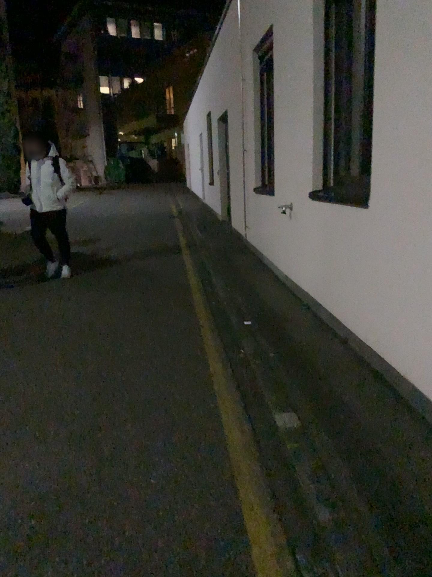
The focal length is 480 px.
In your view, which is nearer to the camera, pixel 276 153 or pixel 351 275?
pixel 351 275

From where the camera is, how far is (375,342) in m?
2.94

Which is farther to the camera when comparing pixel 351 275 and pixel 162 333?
pixel 162 333

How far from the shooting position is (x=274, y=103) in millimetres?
4730

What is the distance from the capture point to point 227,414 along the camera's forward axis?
8.70 feet

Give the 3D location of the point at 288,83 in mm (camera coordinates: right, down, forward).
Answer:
(666, -1811, 4367)

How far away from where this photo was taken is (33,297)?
4984 millimetres

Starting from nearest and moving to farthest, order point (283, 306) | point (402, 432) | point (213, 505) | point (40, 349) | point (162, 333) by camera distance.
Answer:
point (213, 505), point (402, 432), point (40, 349), point (162, 333), point (283, 306)

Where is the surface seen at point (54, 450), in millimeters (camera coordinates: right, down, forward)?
(-796, 832, 2365)

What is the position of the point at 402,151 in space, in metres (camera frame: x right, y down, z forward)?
(0.97, -0.67, 2.46)

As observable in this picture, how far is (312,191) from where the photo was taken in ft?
13.0

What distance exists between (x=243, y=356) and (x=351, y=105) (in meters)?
2.02

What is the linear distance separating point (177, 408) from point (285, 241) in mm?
2572

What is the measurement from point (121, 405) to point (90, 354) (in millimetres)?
854

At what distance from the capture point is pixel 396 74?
2.46 meters

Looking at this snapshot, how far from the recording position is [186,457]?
7.51 feet

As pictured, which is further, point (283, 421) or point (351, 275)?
point (351, 275)

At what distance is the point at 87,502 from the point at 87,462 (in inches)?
11.6

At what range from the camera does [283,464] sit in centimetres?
222

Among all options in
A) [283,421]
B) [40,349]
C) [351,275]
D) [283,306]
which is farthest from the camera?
[283,306]

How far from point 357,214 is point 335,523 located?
1.96 metres

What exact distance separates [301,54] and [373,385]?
9.37ft

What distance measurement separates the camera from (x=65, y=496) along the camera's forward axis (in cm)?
203
